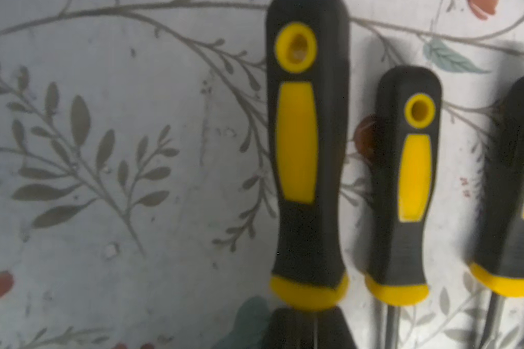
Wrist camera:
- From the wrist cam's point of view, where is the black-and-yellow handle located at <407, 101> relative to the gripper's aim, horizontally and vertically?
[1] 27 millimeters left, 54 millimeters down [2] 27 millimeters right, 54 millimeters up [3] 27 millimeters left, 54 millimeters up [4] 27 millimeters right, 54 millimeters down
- 2
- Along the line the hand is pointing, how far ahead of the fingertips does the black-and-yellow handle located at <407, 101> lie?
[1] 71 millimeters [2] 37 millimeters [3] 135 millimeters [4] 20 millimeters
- 4
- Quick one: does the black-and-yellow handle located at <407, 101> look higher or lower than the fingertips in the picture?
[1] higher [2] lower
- 1
